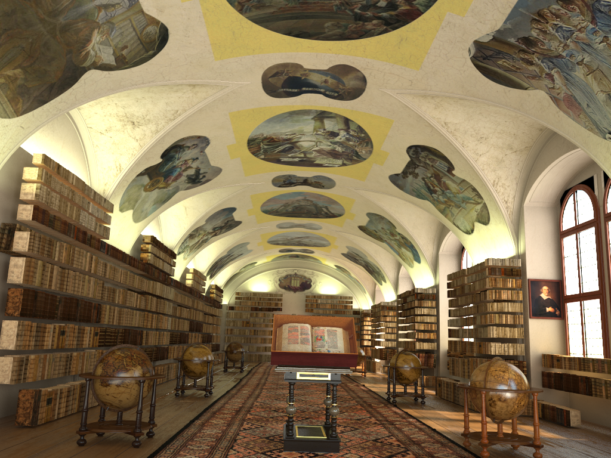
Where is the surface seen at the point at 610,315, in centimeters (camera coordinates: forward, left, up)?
(1138, -656, -163)

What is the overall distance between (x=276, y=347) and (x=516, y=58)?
258 inches

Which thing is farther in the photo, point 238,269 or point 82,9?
point 238,269

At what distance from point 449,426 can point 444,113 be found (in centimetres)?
701

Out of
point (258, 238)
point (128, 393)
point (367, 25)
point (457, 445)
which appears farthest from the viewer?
point (258, 238)

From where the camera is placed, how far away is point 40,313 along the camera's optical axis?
969 centimetres

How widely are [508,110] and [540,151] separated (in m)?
2.74

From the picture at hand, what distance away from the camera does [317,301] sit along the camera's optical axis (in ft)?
125

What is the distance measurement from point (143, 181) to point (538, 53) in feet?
33.9

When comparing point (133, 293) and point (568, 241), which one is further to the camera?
point (133, 293)

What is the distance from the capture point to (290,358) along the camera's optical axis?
7601 millimetres

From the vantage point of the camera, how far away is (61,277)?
1063 cm

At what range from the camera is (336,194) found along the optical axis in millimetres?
21119

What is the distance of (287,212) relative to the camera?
24876 millimetres

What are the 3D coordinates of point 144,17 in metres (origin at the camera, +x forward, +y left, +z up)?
(8.92, 2.72, 3.74)

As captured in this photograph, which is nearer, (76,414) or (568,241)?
(76,414)

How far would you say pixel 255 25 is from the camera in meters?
9.97

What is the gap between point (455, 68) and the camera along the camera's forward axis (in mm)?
10479

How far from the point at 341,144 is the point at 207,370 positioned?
7.58 metres

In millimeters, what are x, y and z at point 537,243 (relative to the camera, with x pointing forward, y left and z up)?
(13626, -5986, -89)

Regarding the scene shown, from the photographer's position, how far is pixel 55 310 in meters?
10.4

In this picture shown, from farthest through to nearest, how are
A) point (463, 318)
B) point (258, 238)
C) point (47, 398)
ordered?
point (258, 238)
point (463, 318)
point (47, 398)

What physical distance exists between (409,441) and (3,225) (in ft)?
26.4
